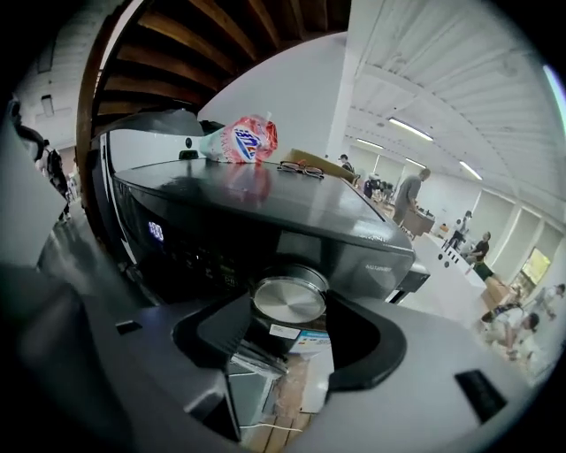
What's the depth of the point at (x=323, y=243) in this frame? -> 99 mm
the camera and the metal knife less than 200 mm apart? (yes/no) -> not visible
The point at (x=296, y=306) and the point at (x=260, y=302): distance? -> 31 mm
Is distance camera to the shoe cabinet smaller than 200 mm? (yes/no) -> not visible
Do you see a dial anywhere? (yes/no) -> yes
